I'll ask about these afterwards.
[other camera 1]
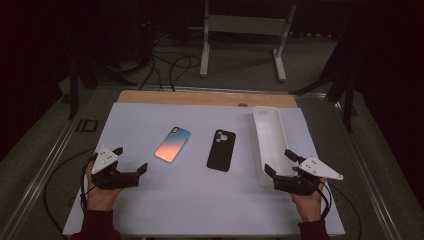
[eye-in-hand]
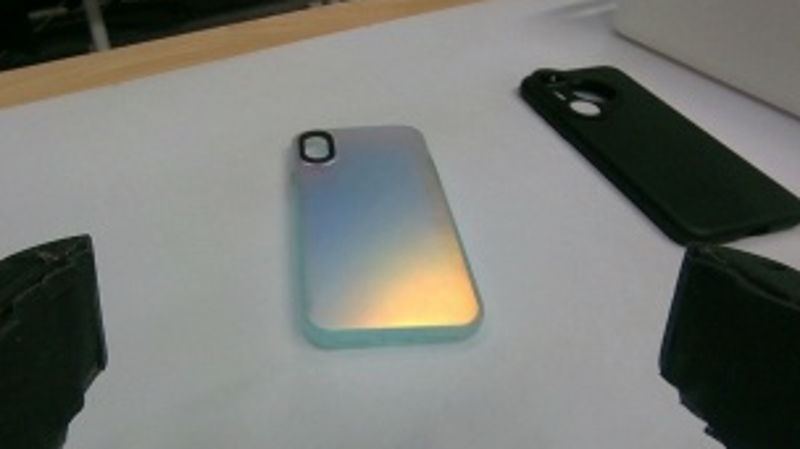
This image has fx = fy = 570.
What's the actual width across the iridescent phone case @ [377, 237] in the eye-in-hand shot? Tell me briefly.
Around 77 millimetres, I'd say.
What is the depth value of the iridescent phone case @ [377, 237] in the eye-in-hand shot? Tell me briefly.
Somewhere near 265 millimetres.
